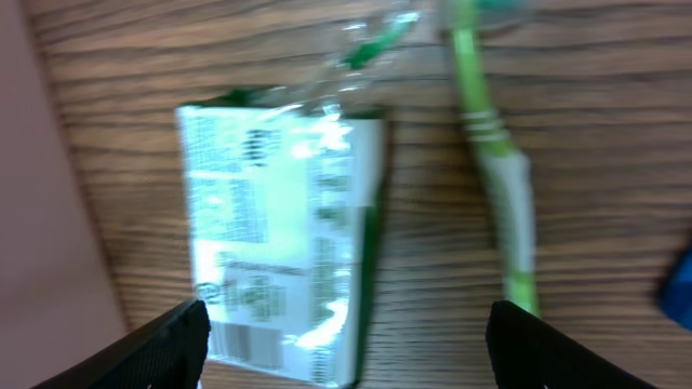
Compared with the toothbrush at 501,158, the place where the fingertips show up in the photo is lower.
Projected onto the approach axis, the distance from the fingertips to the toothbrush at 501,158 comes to 2.3 centimeters.
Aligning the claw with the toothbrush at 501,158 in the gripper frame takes 4.5 centimeters to the right and 3.9 centimeters up.
